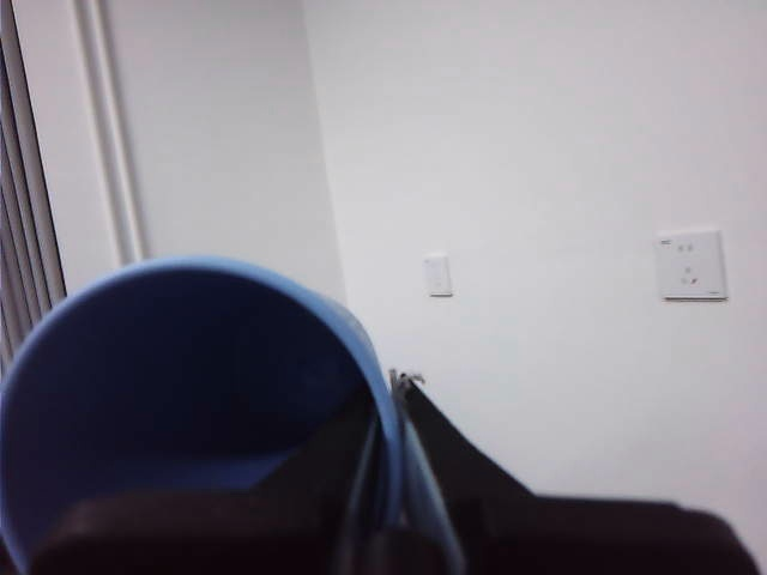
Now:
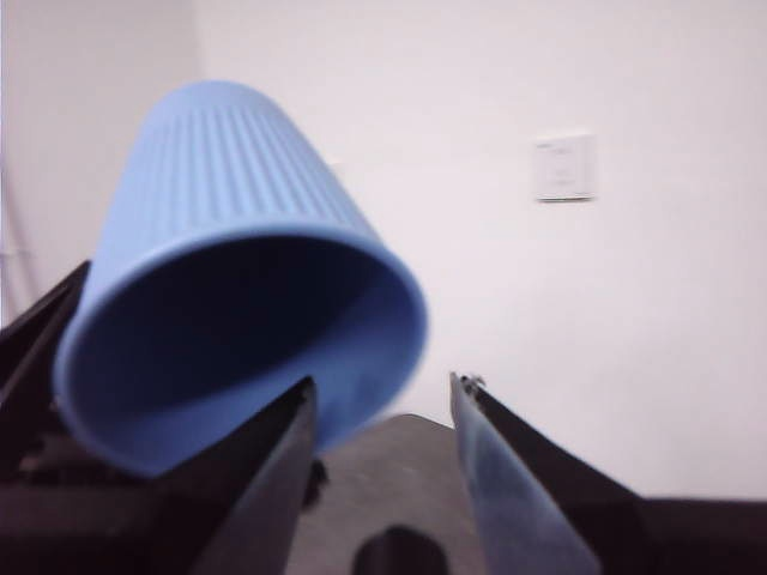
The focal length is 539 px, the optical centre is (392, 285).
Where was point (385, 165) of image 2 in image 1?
[493, 258]
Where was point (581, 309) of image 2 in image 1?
[716, 421]
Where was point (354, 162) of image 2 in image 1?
[462, 254]
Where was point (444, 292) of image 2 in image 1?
[555, 391]
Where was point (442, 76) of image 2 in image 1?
[554, 173]
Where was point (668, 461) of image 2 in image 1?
out of view
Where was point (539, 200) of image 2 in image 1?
[663, 297]
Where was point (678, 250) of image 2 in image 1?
out of view
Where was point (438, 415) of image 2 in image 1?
hidden
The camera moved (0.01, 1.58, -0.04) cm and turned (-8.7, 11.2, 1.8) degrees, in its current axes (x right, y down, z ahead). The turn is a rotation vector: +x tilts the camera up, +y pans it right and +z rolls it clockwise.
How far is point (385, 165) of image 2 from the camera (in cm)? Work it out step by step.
Same point in image 1: (493, 258)
Lens distortion: small
Corrected for the turn = (493, 258) rotated by (8.7, -11.2, -1.8) degrees = (385, 174)
Parallax in y = 174 - 165 = 9 px, too small to triangulate
Estimated depth ~ 96.2 cm
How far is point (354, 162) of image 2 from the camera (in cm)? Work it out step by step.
Same point in image 1: (462, 254)
Lens distortion: small
Corrected for the turn = (462, 254) rotated by (8.7, -11.2, -1.8) degrees = (354, 170)
Parallax in y = 170 - 162 = 8 px, too small to triangulate
Estimated depth ~ 101.0 cm
